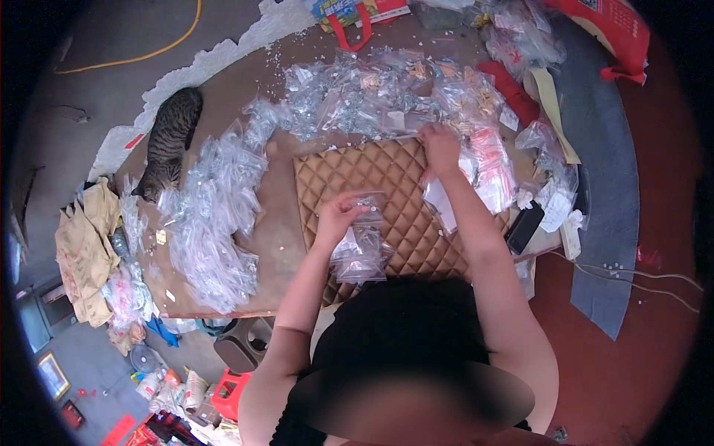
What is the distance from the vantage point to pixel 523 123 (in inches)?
19.13

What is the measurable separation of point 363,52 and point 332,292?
0.684m

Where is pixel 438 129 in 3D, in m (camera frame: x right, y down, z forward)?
(0.171, -0.221, 0.456)

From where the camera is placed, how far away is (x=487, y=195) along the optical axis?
1.744 feet

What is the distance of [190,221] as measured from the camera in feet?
2.070

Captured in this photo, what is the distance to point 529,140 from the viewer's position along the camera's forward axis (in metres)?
0.457

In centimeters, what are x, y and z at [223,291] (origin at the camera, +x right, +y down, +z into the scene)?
(-43.7, 19.9, 61.2)

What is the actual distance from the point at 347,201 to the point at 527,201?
494 millimetres

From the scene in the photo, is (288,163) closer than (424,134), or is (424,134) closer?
(424,134)

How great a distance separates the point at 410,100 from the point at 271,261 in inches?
24.06

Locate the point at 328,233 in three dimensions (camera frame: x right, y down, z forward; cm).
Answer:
(-6.0, 1.0, 42.5)

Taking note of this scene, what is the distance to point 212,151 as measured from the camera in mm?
573

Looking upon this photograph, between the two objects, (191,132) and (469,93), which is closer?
(469,93)

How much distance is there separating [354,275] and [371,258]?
0.060 metres

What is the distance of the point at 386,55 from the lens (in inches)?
19.43

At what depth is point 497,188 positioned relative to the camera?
51.8 centimetres

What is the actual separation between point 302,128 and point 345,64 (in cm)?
21.8

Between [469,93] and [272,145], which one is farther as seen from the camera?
[272,145]

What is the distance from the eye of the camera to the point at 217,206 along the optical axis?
582 millimetres

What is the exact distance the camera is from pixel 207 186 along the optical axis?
0.579m

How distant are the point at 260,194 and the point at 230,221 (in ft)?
0.396
